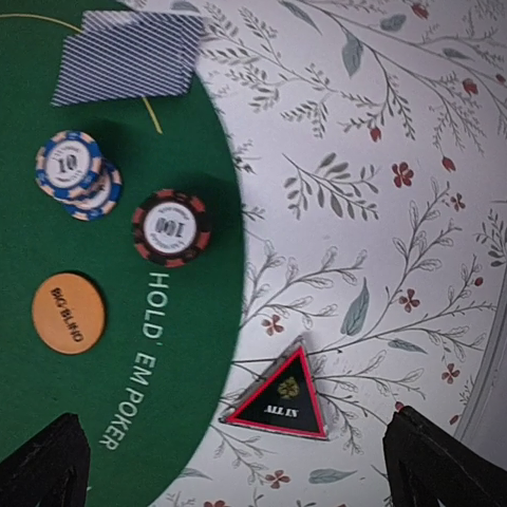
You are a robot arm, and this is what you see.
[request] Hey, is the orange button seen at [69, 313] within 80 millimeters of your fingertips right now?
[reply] No
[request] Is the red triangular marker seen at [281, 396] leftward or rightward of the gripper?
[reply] Right
